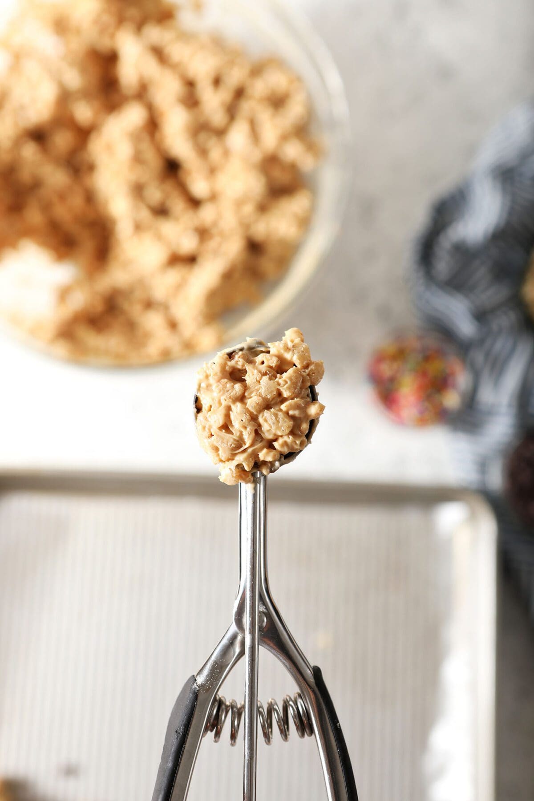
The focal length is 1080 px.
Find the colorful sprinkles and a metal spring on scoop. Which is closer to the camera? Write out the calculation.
Colorful sprinkles: at (417, 379), depth: about 58.1 cm
Metal spring on scoop: at (263, 718), depth: about 33.1 cm
Depths: 33.1 < 58.1
Answer: metal spring on scoop
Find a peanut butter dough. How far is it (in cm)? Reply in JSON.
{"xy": [257, 405], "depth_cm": 31.2}
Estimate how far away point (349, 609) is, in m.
0.551
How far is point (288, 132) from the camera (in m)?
0.504
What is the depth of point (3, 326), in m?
0.533
